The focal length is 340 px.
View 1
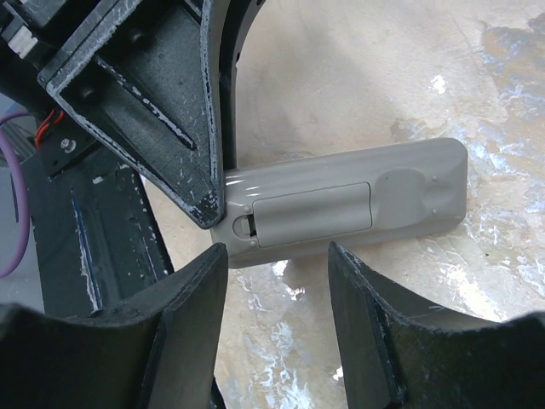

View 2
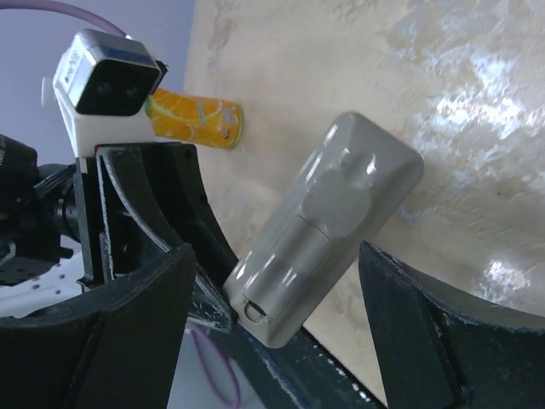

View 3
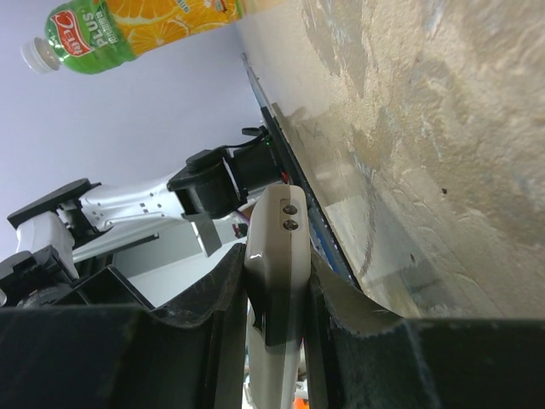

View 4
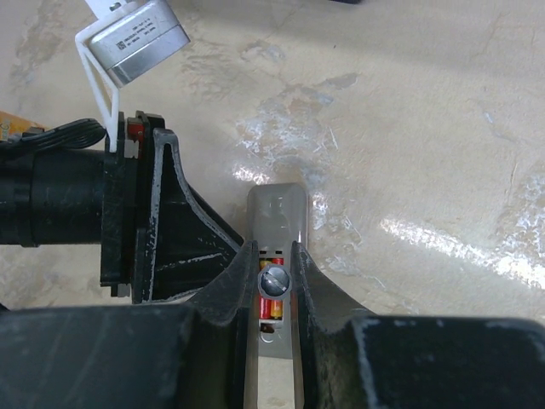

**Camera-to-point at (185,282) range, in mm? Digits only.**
204

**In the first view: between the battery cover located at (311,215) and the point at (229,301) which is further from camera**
point at (229,301)

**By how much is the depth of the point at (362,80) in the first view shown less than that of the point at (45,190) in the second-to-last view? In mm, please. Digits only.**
479

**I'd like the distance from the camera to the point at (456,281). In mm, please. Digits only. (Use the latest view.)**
228

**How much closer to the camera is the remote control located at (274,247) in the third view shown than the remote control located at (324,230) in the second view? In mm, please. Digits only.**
51

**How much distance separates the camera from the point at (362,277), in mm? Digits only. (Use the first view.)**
100

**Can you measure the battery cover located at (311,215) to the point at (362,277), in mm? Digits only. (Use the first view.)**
59

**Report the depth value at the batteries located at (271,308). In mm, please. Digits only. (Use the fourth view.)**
247

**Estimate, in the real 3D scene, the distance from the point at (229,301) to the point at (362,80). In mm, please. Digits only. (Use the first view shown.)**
178

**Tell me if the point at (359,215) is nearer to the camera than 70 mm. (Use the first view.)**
No

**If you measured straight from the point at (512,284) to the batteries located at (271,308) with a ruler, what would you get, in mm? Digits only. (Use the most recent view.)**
163

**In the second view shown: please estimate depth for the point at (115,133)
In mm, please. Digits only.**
208

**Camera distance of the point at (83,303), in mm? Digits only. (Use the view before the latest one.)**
204

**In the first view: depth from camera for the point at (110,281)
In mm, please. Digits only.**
250

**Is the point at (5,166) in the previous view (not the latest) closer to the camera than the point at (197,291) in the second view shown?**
No

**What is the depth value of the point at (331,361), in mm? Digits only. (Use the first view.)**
184

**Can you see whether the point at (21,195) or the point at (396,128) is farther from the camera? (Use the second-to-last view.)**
point at (21,195)

